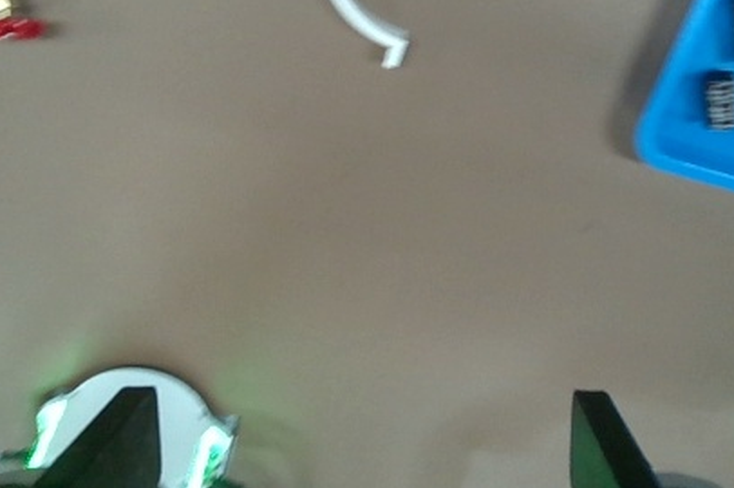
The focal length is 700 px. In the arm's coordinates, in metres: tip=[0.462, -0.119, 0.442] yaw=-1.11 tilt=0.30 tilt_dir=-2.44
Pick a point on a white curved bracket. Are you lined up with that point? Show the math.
White curved bracket: pixel (376, 29)
Going straight down, the gripper lands at: (352, 36)
Error right in the image ≈ 0.020 m
Error up in the image ≈ 0.010 m
Image right, in the arm's axes = (cos(yaw), sin(yaw)) = (cos(-1.11), sin(-1.11)) = (0.445, -0.896)
Image up, in the arm's axes = (-sin(yaw), cos(yaw)) = (0.896, 0.445)
Move = error right × image right + error up × image up = 0.020 × (0.445, -0.896) + 0.010 × (0.896, 0.445) = (0.018, -0.013) m
Target = tip + move = (0.462, -0.119) + (0.018, -0.013) = (0.480, -0.132) m
Distance to move = √(0.018² + (-0.013)²) = 0.022 m
Lined up (within 0.02 m)? 0.022 ≥ 0.02, so no
